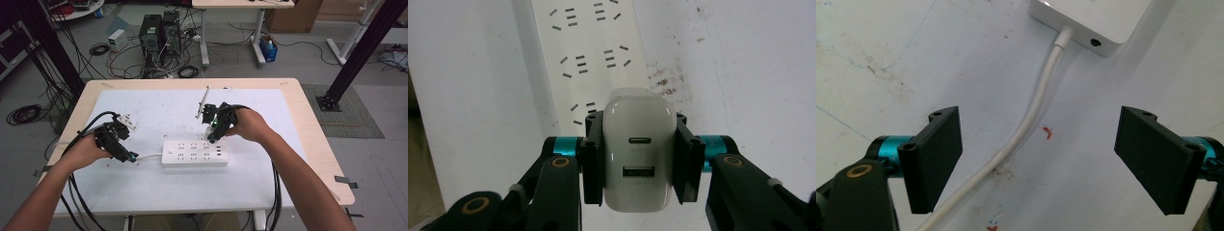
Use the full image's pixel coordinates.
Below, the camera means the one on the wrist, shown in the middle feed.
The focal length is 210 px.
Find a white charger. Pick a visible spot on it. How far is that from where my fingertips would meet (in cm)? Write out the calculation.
Where the fingertips would meet: pixel (628, 127), depth ≈ 11.2 cm
White charger: pixel (639, 154), depth ≈ 8.7 cm
Forward = object depth - fingertip depth = 8.7 - 11.2 = -2.5 cm
Right of the fingertips ≈ 0.3 cm
Down from the fingertips ≈ 1.0 cm
Distance = √(forward² + right² + down²) = √((-2.5)² + 0.3² + 1.0²) = 2.7 cm
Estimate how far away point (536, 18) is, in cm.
17.9
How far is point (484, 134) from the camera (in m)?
0.205
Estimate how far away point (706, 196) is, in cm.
22.2
